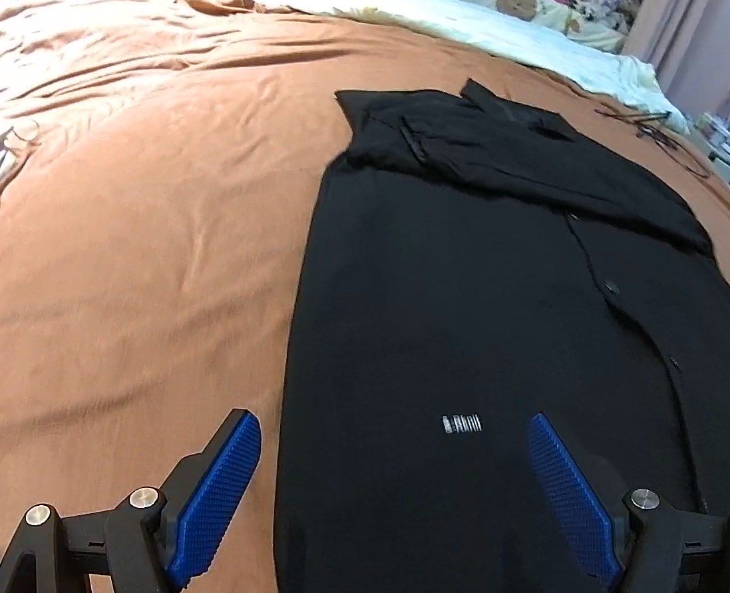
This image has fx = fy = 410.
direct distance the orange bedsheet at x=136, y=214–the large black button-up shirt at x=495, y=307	274 mm.
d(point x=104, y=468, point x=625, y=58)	1679 mm.
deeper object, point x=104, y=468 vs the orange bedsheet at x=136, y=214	The orange bedsheet at x=136, y=214.
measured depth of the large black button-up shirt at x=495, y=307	267 mm.
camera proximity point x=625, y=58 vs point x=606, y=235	Point x=606, y=235.
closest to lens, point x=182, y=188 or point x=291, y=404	Point x=291, y=404.
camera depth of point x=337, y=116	444 mm.
